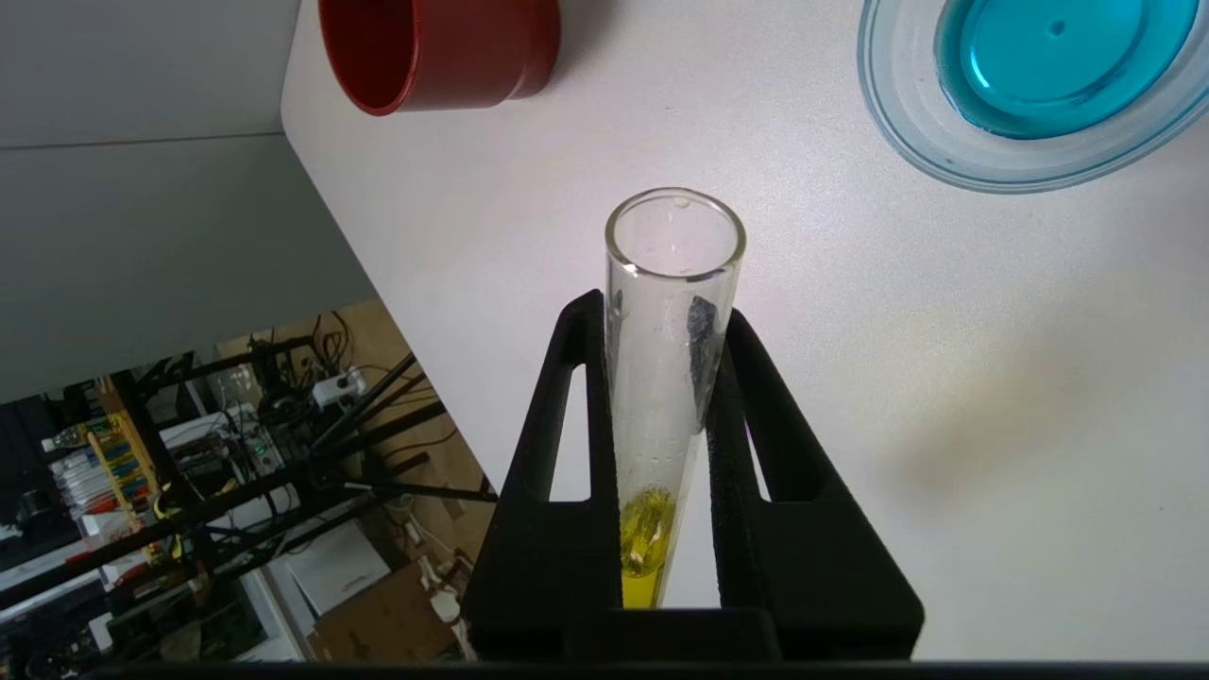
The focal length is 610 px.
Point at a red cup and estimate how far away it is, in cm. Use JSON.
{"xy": [426, 55], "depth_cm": 25.5}
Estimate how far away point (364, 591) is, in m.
2.322
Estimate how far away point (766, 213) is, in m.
0.267
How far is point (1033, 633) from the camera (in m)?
0.241
